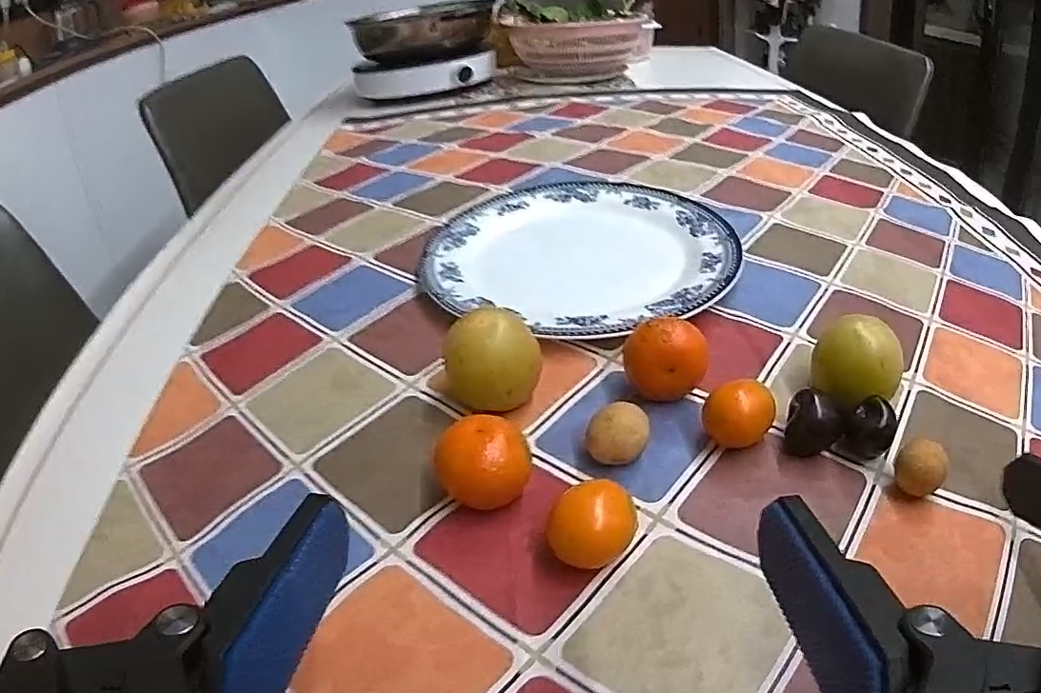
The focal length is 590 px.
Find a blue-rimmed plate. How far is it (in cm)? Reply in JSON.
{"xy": [455, 274], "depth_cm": 37.9}
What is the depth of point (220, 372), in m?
0.33
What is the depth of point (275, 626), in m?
0.08
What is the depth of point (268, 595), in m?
0.08
